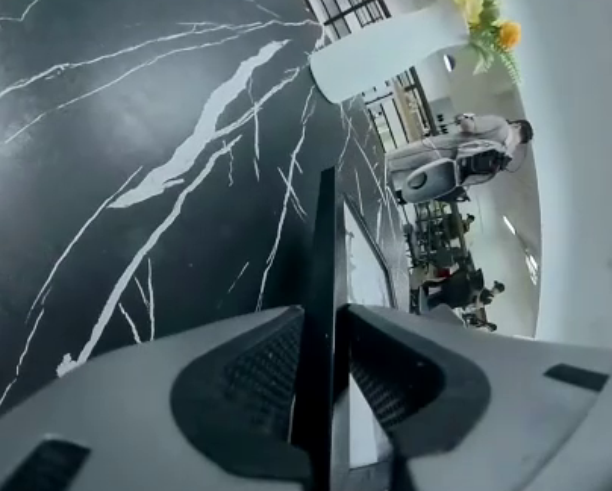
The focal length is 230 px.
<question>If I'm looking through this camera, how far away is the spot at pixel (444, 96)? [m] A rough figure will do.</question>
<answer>5.40 m</answer>
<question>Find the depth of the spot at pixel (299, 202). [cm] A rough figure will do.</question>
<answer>23 cm</answer>
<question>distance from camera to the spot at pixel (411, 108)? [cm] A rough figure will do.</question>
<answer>187 cm</answer>
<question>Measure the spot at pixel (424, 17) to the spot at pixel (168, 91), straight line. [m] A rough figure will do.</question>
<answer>0.34 m</answer>
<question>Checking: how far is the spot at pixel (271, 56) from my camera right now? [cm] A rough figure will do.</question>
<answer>21 cm</answer>
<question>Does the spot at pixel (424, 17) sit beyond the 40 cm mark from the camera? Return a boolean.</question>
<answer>False</answer>
